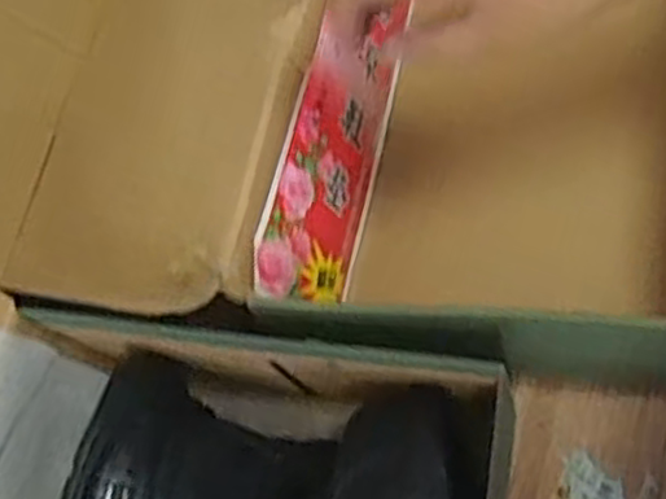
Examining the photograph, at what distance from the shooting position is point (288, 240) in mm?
471

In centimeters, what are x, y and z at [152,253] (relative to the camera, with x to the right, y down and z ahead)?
(-9.6, 0.2, 48.5)

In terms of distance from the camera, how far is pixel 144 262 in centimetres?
48.7

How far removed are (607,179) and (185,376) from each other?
28.5 cm

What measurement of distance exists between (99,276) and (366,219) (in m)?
0.16

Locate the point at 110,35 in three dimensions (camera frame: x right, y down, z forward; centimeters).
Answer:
(-15.9, -15.6, 65.4)

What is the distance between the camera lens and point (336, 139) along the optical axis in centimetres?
51.0

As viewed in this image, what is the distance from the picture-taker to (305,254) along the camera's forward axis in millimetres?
486

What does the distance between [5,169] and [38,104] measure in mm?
57

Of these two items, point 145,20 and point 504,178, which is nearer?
point 504,178

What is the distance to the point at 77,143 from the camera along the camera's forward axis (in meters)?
0.61

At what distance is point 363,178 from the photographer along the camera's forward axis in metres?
0.55

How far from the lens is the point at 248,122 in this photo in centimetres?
48.5

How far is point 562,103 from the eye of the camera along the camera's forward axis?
1.741 feet

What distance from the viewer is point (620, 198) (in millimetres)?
539

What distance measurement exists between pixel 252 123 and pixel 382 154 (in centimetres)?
10.3

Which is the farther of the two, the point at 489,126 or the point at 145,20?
the point at 145,20

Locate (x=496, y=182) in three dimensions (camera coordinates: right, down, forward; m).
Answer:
(0.108, -0.044, 0.553)

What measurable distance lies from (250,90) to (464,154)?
14.5 cm

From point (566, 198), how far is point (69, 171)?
33.0cm
